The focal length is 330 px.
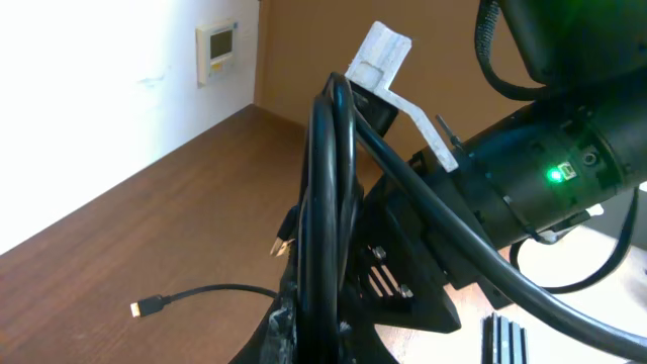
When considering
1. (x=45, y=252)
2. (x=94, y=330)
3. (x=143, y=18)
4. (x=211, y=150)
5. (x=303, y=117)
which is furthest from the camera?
(x=303, y=117)

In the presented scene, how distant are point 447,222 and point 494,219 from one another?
0.050m

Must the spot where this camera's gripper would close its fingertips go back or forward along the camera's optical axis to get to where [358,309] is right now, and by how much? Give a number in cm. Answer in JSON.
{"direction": "back", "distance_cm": 2.0}

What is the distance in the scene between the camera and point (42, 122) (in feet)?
1.568

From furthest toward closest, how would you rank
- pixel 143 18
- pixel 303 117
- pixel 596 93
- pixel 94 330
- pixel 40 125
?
1. pixel 303 117
2. pixel 143 18
3. pixel 40 125
4. pixel 94 330
5. pixel 596 93

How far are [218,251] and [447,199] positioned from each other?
0.509m

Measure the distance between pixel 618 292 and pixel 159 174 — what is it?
2488 mm

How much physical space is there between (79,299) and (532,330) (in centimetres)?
74.2

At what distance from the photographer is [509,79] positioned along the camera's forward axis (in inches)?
27.74

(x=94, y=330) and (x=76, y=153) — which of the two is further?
(x=76, y=153)

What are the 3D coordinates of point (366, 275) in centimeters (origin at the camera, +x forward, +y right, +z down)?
(16.7, 2.2, 4.7)

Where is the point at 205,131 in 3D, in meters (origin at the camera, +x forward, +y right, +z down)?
(0.842, -0.304, -0.130)

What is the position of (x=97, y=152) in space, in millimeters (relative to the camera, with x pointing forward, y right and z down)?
(580, -404, -54)

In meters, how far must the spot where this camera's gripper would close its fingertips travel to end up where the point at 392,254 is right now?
0.065

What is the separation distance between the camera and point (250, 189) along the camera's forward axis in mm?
719

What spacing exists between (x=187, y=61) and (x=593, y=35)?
28.17 inches

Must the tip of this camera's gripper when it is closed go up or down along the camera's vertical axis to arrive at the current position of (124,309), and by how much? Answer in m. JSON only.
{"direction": "down", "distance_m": 0.151}

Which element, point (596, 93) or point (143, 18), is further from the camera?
point (143, 18)

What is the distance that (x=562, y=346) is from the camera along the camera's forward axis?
57.0cm

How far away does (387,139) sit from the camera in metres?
0.882

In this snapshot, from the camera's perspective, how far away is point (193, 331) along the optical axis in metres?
0.471

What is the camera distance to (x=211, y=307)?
0.502m

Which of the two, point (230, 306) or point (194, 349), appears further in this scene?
point (230, 306)

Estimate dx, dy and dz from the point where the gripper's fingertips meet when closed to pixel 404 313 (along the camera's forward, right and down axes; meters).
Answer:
(0.056, 0.038, 0.027)

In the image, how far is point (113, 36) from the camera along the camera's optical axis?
0.522 meters

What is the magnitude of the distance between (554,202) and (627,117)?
0.140 feet

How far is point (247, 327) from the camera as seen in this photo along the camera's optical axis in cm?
49.3
